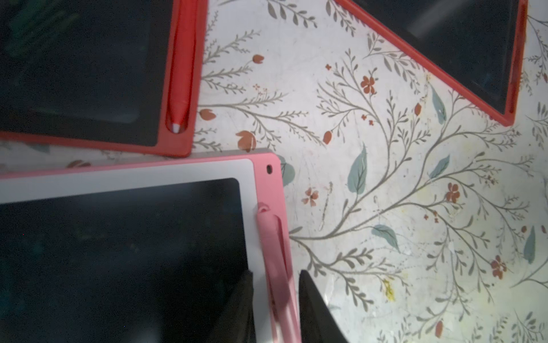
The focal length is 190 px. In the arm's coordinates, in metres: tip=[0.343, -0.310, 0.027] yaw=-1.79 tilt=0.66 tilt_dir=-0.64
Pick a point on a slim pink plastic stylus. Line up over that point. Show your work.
Slim pink plastic stylus: pixel (273, 237)
Where the gripper would land: (271, 276)
Offset right in the image ≈ 0.001 m
Offset up in the image ≈ 0.019 m
Image right, in the arm's axes = (cos(yaw), sin(yaw)) = (cos(-1.79), sin(-1.79)) = (-0.217, -0.976)
Image up, in the arm's axes = (-sin(yaw), cos(yaw)) = (0.976, -0.217)
Move = offset right × image right + offset up × image up = 0.001 × (-0.217, -0.976) + 0.019 × (0.976, -0.217) = (0.018, -0.005) m
Goal = tip + move = (0.343, -0.310) + (0.018, -0.005) = (0.361, -0.315) m
Distance to move = √(0.018² + (-0.005)²) = 0.019 m
Lined up before moving (within 0.02 m)? 0.019 < 0.02, so yes
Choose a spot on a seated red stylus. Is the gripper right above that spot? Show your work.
Seated red stylus: pixel (180, 65)
Where the gripper would land: (271, 276)
Offset right in the image ≈ -0.048 m
Offset up in the image ≈ 0.101 m
Image right, in the arm's axes = (cos(yaw), sin(yaw)) = (cos(-1.79), sin(-1.79)) = (-0.217, -0.976)
Image up, in the arm's axes = (-sin(yaw), cos(yaw)) = (0.976, -0.217)
Move = offset right × image right + offset up × image up = -0.048 × (-0.217, -0.976) + 0.101 × (0.976, -0.217) = (0.109, 0.025) m
Goal = tip + move = (0.343, -0.310) + (0.109, 0.025) = (0.452, -0.285) m
Distance to move = √(0.109² + 0.025²) = 0.112 m
Lined up (within 0.02 m)? 0.112 ≥ 0.02, so no
